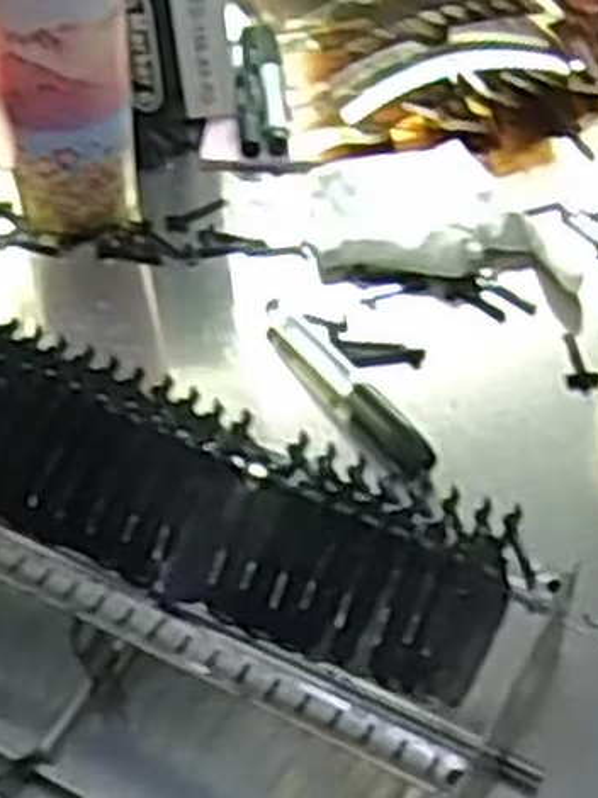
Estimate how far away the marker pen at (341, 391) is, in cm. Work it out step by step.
Edges: (275, 301), (414, 481)
Actual span across the view: about 11.0 cm
Span in pixels = sqrt((414 - 275)^2 + (481 - 301)^2) = 227 px
Focal length: about 1320 px
Distance from the camera = focal length * actual span / span in pixels = 1320 * 11.0 / 227 = 64.0 cm
